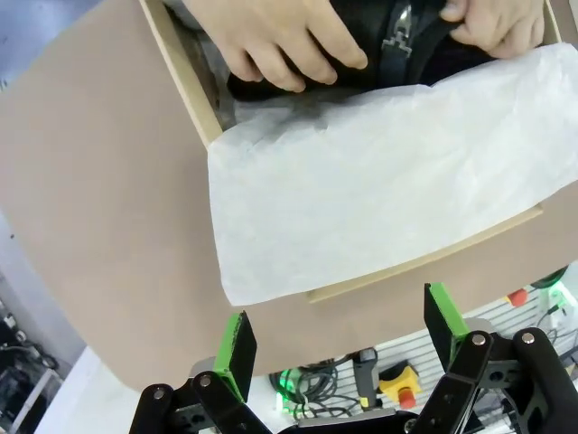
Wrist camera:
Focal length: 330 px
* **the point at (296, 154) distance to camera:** 23 cm.
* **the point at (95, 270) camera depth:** 44 cm.
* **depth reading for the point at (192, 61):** 25 cm.
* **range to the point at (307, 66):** 21 cm.
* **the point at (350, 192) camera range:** 24 cm.
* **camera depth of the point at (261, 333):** 47 cm.
